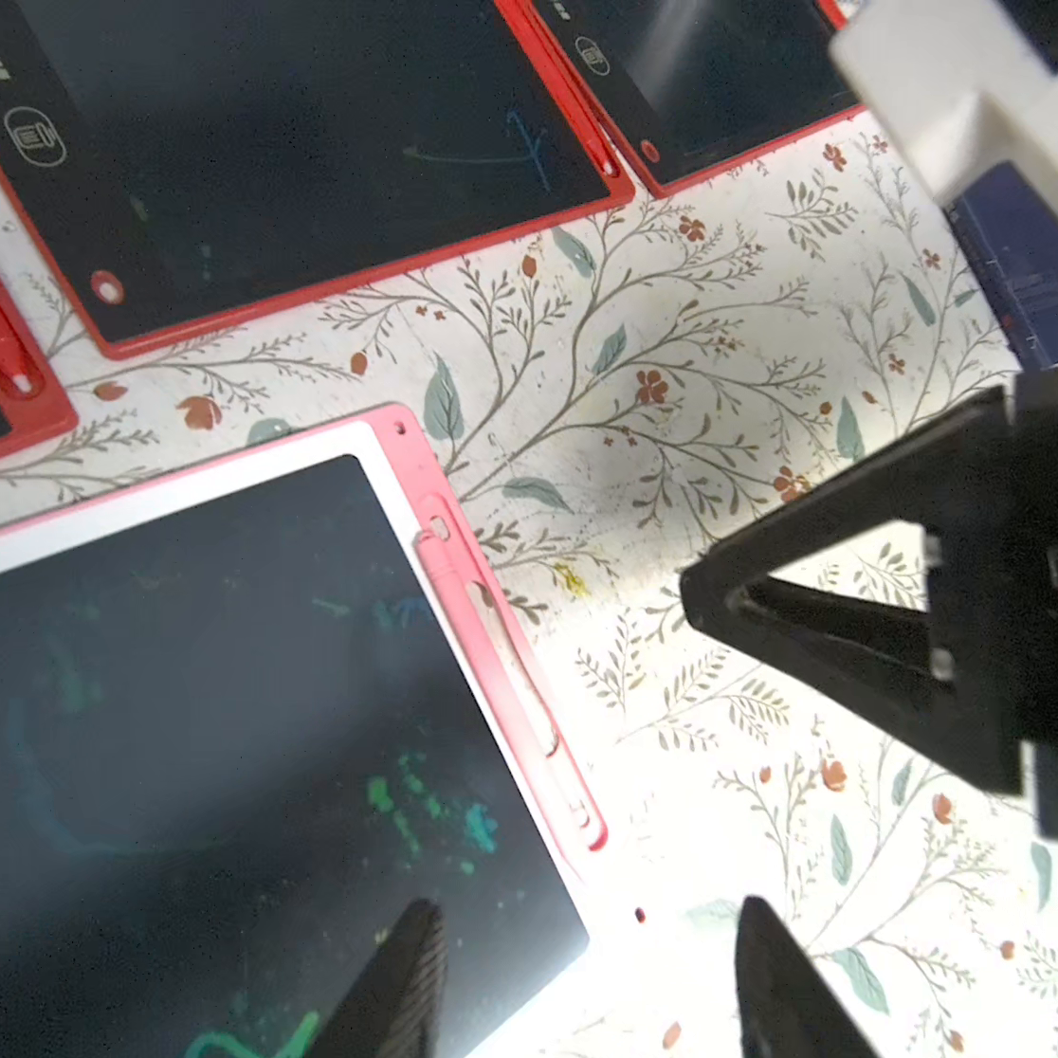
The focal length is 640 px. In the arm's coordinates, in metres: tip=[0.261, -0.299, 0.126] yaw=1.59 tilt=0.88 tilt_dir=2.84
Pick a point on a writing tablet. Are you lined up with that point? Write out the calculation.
Writing tablet: at (240, 155)
Spot straight below the gripper: (455, 874)
Gap right in the image: about -0.091 m
Gap up in the image: about 0.215 m
Image right, in the arm's axes = (cos(yaw), sin(yaw)) = (cos(1.59), sin(1.59)) = (-0.019, 1.000)
Image up, in the arm's axes = (-sin(yaw), cos(yaw)) = (-1.000, -0.019)
Move = gap right * image right + gap up * image up = -0.091 * (-0.019, 1.000) + 0.215 * (-1.000, -0.019) = (-0.213, -0.095) m
New position = tip + move = (0.261, -0.299) + (-0.213, -0.095) = (0.048, -0.394) m
Length of the move = sqrt((-0.213)^2 + (-0.095)^2) = 0.233 m
Lined up (within 0.02 m)? 0.233 >= 0.02, so no
